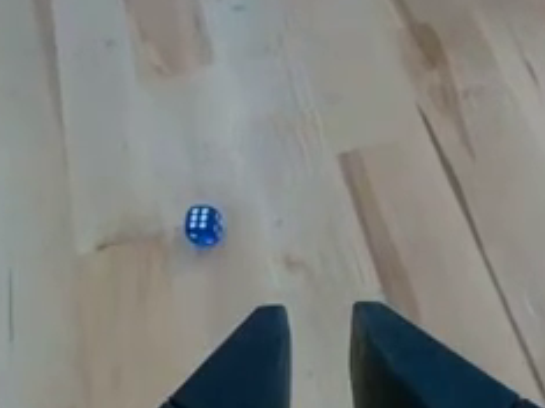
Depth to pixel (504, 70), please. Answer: 36.3 cm
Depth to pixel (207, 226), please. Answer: 34.0 cm
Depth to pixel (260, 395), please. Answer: 7.6 cm
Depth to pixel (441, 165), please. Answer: 34.4 cm
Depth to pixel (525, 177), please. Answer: 33.3 cm
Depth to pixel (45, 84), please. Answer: 42.0 cm
